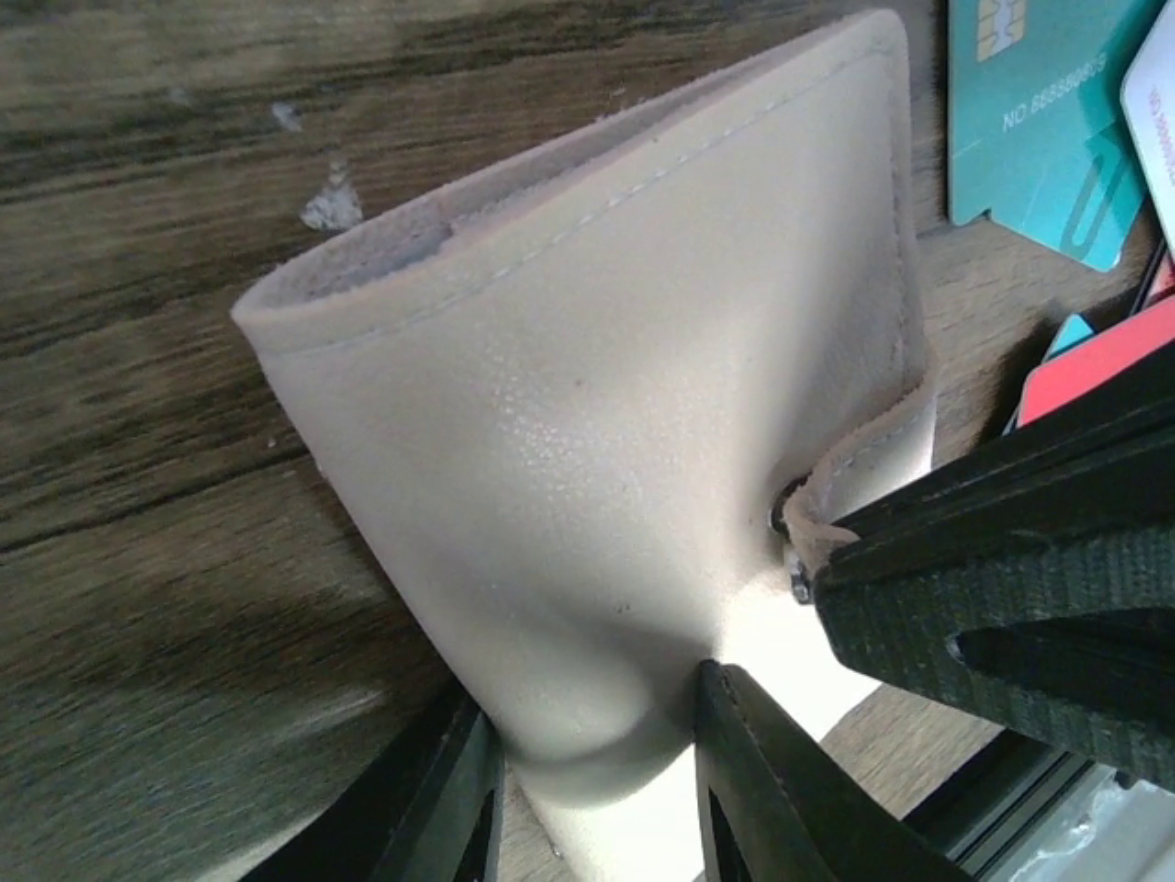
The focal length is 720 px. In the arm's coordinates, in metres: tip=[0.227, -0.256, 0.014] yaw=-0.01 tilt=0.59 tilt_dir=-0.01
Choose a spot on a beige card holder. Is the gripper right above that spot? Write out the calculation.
Beige card holder: at (606, 386)
Spot straight below the gripper: (599, 709)
Error right in the image ≈ 0.000 m
Error up in the image ≈ 0.047 m
Image right, in the arm's axes = (cos(yaw), sin(yaw)) = (cos(-0.01), sin(-0.01)) = (1.000, -0.010)
Image up, in the arm's axes = (-sin(yaw), cos(yaw)) = (0.010, 1.000)
Move = error right × image right + error up × image up = 0.000 × (1.000, -0.010) + 0.047 × (0.010, 1.000) = (0.000, 0.047) m
New position = tip + move = (0.227, -0.256) + (0.000, 0.047) = (0.227, -0.209) m
Distance to move = √(0.000² + 0.047²) = 0.047 m
Lined up (within 0.02 m)? 0.047 ≥ 0.02, so no
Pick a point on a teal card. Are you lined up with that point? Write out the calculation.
Teal card: at (1038, 92)
Spot straight below the gripper: (599, 709)
Error right in the image ≈ 0.088 m
Error up in the image ≈ 0.075 m
Image right, in the arm's axes = (cos(yaw), sin(yaw)) = (cos(-0.01), sin(-0.01)) = (1.000, -0.010)
Image up, in the arm's axes = (-sin(yaw), cos(yaw)) = (0.010, 1.000)
Move = error right × image right + error up × image up = 0.088 × (1.000, -0.010) + 0.075 × (0.010, 1.000) = (0.089, 0.074) m
New position = tip + move = (0.227, -0.256) + (0.089, 0.074) = (0.316, -0.182) m
Distance to move = √(0.089² + 0.074²) = 0.116 m
Lined up (within 0.02 m)? 0.116 ≥ 0.02, so no
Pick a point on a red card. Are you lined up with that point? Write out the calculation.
Red card: at (1102, 359)
Spot straight below the gripper: (599, 709)
Error right in the image ≈ 0.133 m
Error up in the image ≈ 0.023 m
Image right, in the arm's axes = (cos(yaw), sin(yaw)) = (cos(-0.01), sin(-0.01)) = (1.000, -0.010)
Image up, in the arm's axes = (-sin(yaw), cos(yaw)) = (0.010, 1.000)
Move = error right × image right + error up × image up = 0.133 × (1.000, -0.010) + 0.023 × (0.010, 1.000) = (0.133, 0.022) m
New position = tip + move = (0.227, -0.256) + (0.133, 0.022) = (0.360, -0.234) m
Distance to move = √(0.133² + 0.022²) = 0.135 m
Lined up (within 0.02 m)? 0.135 ≥ 0.02, so no
